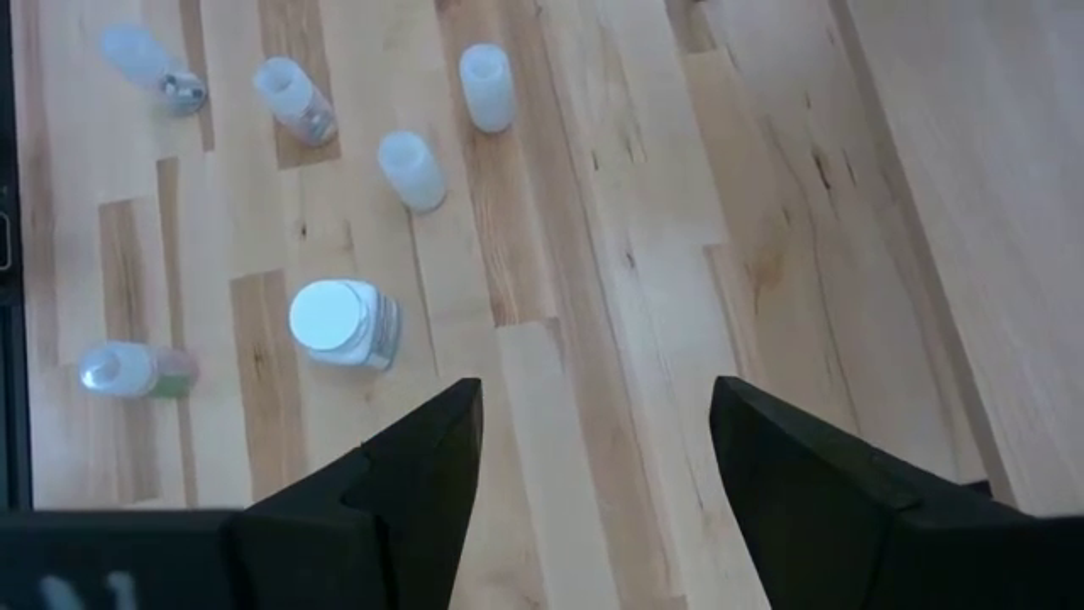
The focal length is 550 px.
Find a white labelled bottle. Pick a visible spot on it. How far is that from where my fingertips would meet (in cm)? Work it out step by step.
Where the fingertips would meet: at (602, 402), depth ≈ 10.9 cm
White labelled bottle: at (298, 104), depth ≈ 35.3 cm
Ahead = object depth - fingertip depth = 35.3 - 10.9 = 24.4 cm
Right of the fingertips ≈ -17.2 cm
Down from the fingertips ≈ -15.1 cm
Distance = √(ahead² + right² + down²) = √(24.4² + (-17.2)² + (-15.1)²) = 33.5 cm
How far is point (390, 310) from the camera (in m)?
0.363
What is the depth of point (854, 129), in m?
0.405
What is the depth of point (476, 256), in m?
0.387
